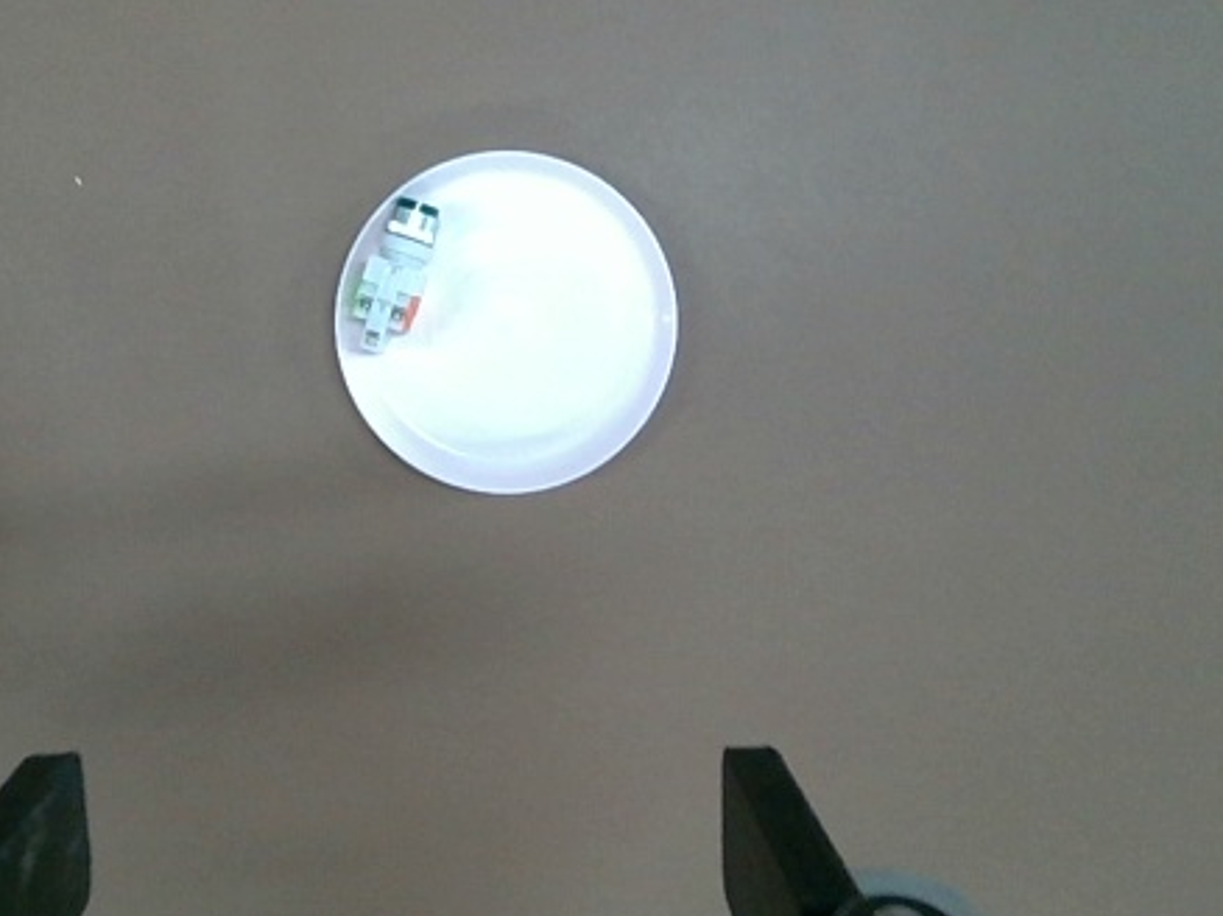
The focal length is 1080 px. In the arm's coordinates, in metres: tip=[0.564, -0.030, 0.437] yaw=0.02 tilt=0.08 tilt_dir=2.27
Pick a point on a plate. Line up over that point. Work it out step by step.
Plate: pixel (529, 372)
Spot straight below the gripper: (486, 440)
Gap right in the image ≈ 0.024 m
Gap up in the image ≈ 0.038 m
Image right, in the arm's axes = (cos(yaw), sin(yaw)) = (cos(0.02), sin(0.02)) = (1.000, 0.020)
Image up, in the arm's axes = (-sin(yaw), cos(yaw)) = (-0.020, 1.000)
Move = gap right × image right + gap up × image up = 0.024 × (1.000, 0.020) + 0.038 × (-0.020, 1.000) = (0.023, 0.038) m
New position = tip + move = (0.564, -0.030) + (0.023, 0.038) = (0.587, 0.008) m
Length of the move = √(0.023² + 0.038²) = 0.044 m
Lined up before moving (within 0.02 m)? 0.044 ≥ 0.02, so no
